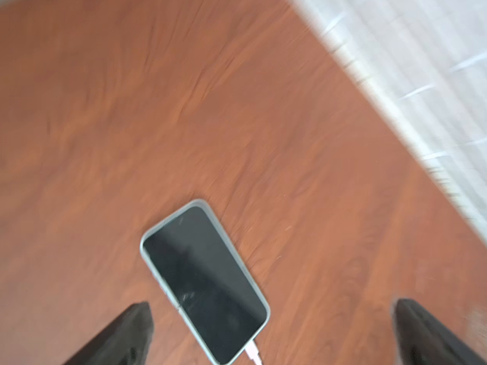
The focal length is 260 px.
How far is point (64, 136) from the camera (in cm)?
24.5
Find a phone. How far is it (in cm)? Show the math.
Position in the image: (192, 257)
Edge pixels: (166, 218), (248, 342)
Span in the image = √((248 − 166)² + (342 − 218)²) = 149 px
True span ≈ 15.2 cm
Distance from the camera = focal length × true span / span in the image = 260 × 15.2 / 149 = 26.5 cm
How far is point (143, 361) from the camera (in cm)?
8.8
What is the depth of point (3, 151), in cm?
22.2
